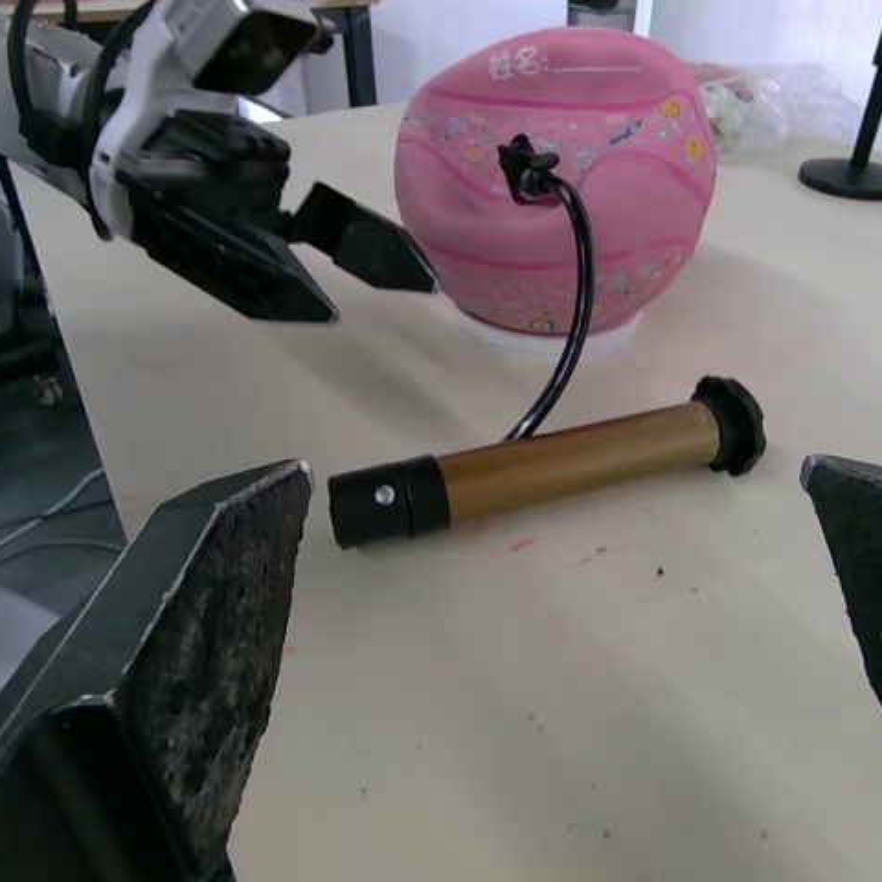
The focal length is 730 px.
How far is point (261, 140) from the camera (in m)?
0.284
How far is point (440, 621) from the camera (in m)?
0.256
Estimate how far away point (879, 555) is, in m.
0.085
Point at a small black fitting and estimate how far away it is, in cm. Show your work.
Location: (728, 399)
Edges: (719, 377), (745, 473)
Size in the image = √((745 − 719)² + (473 − 377)²) = 99 px
Physical size ≈ 4.2 cm
Depth = focal length × physical size ÷ size in the image = 730 × 4.2 ÷ 99 = 31.0 cm
